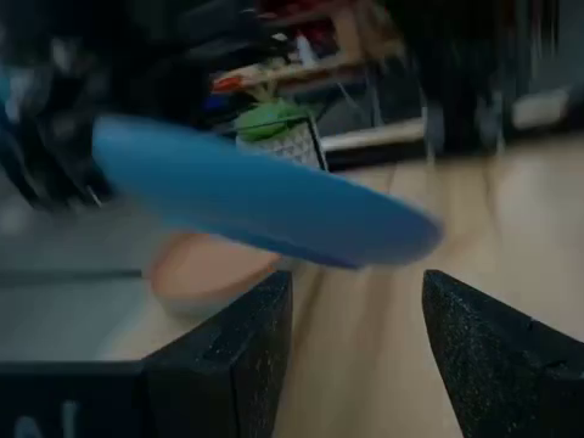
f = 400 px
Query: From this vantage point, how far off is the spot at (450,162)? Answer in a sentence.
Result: The spot at (450,162) appears at a camera distance of 0.624 m.
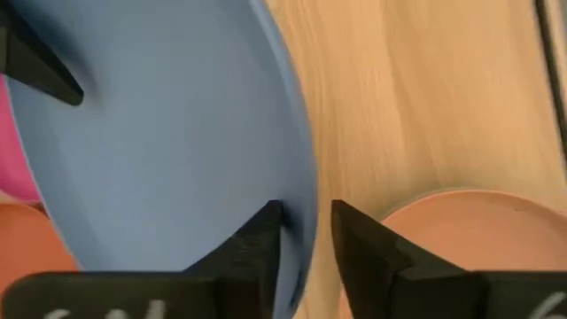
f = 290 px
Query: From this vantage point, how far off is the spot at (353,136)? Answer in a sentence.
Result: The spot at (353,136) appears at a camera distance of 0.251 m.
